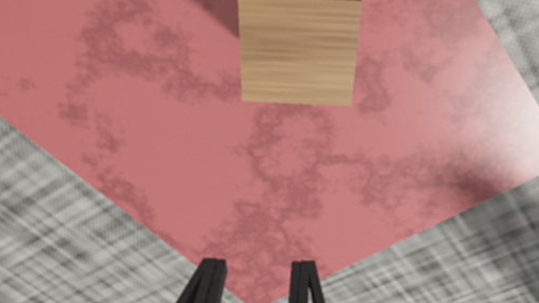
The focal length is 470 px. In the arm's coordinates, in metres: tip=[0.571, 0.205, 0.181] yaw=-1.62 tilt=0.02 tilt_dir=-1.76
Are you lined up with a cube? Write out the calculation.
Cube: pixel (299, 33)
Where the gripper would land: (286, 62)
Gap right in the image ≈ 0.007 m
Gap up in the image ≈ 0.031 m
Image right, in the arm's axes = (cos(yaw), sin(yaw)) = (cos(-1.62), sin(-1.62)) = (-0.049, -0.999)
Image up, in the arm's axes = (-sin(yaw), cos(yaw)) = (0.999, -0.049)
Move = gap right × image right + gap up × image up = 0.007 × (-0.049, -0.999) + 0.031 × (0.999, -0.049) = (0.031, -0.009) m
New position = tip + move = (0.571, 0.205) + (0.031, -0.009) = (0.602, 0.196) m
Length of the move = √(0.031² + (-0.009)²) = 0.032 m
Lined up (within 0.02 m)? 0.032 ≥ 0.02, so no
